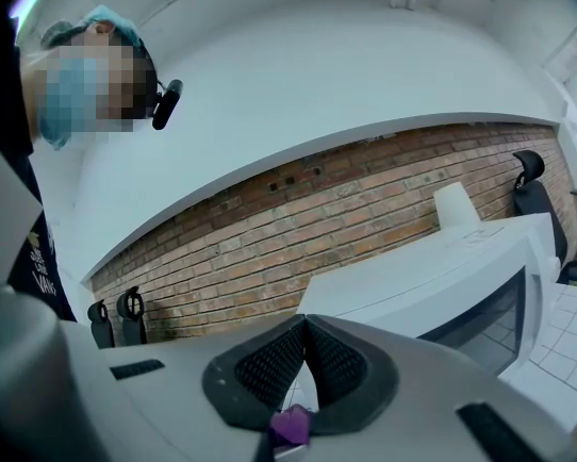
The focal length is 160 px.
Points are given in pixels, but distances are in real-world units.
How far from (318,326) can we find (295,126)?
0.62 metres

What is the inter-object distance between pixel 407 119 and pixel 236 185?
0.76m

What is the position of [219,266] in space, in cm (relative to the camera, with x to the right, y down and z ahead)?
(-31.4, 16.0, 70.2)

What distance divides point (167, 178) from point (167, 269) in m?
0.48

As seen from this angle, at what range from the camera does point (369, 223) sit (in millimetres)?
575

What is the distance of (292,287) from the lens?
619 mm

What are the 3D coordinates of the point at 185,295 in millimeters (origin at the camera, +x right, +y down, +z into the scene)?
(-540, 328, 739)

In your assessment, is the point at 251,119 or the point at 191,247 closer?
the point at 251,119

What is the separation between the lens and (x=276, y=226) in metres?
0.66

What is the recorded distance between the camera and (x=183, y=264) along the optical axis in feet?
2.47

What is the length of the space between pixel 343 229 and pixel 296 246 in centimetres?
19.5

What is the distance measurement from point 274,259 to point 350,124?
585 millimetres

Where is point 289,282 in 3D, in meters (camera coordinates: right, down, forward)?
(0.000, 0.206, 0.624)

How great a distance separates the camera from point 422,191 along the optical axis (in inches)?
20.99

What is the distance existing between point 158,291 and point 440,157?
164.3 cm

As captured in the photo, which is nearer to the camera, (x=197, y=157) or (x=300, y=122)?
(x=300, y=122)

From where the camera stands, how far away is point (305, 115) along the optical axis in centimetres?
52.1

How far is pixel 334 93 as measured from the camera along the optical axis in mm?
505

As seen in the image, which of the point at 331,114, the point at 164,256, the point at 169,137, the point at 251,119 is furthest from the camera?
the point at 164,256

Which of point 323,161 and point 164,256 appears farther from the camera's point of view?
point 164,256

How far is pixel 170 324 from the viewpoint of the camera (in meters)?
0.76

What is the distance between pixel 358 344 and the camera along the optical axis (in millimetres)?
61

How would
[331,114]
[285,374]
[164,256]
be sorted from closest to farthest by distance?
[285,374] → [331,114] → [164,256]
